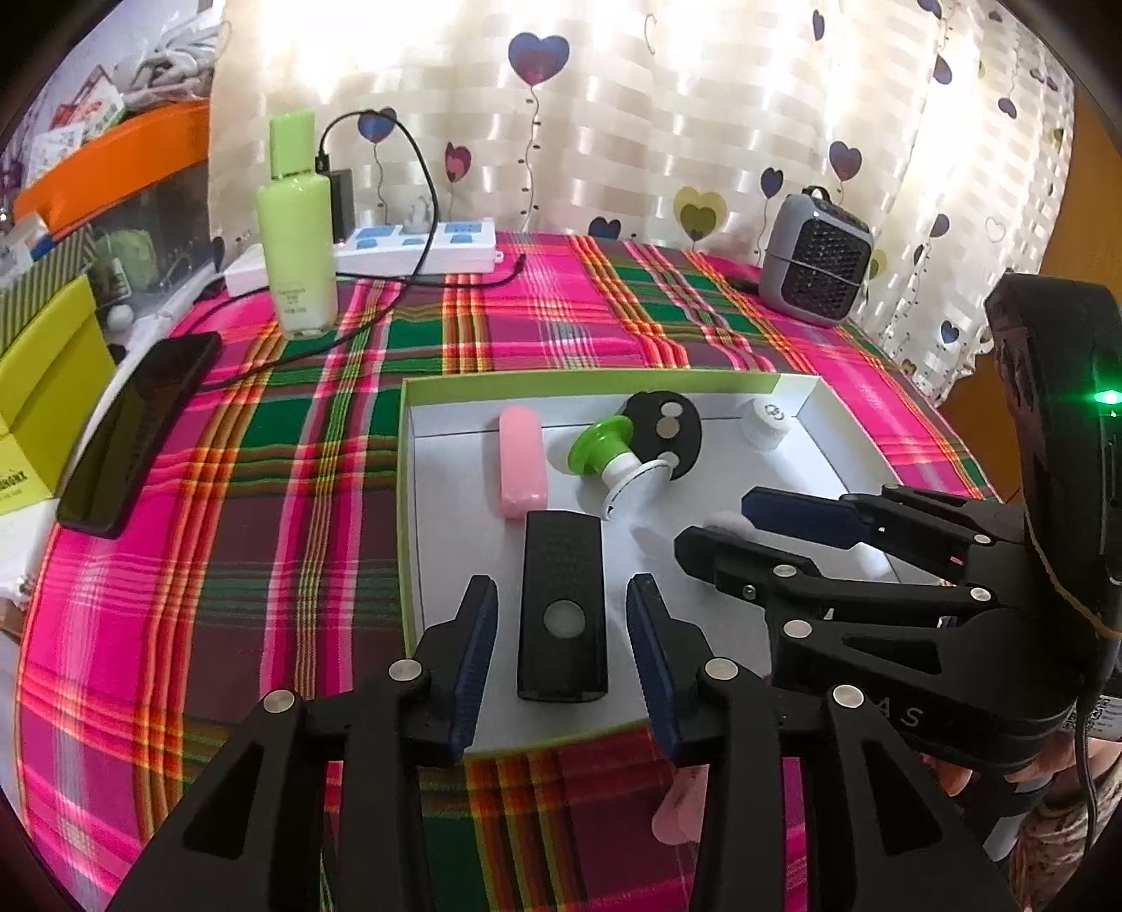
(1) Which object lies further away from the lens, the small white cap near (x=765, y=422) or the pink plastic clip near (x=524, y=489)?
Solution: the small white cap
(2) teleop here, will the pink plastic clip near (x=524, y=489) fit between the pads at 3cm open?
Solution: yep
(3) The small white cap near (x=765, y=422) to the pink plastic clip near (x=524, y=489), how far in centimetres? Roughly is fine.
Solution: ~14cm
